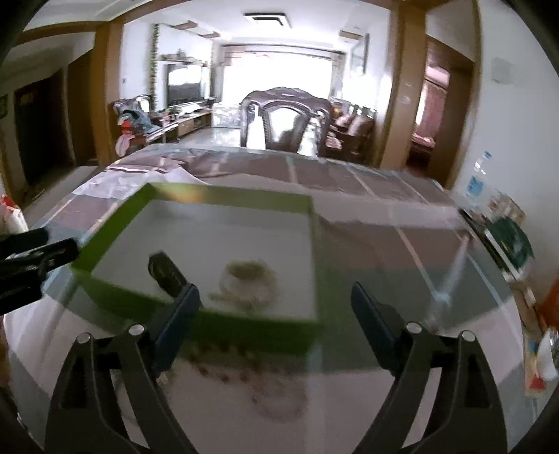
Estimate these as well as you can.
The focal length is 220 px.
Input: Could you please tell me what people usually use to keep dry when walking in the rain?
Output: An umbrella or a raincoat.
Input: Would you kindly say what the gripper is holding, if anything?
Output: The gripper doesn't appear to be holding anything.
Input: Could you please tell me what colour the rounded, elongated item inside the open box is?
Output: The rounded, elongated item is black.
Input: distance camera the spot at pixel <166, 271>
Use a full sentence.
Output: The camera is separated from the spot at pixel <166, 271> by 21.9 cm.
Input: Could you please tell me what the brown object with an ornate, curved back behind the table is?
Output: It is a chair.
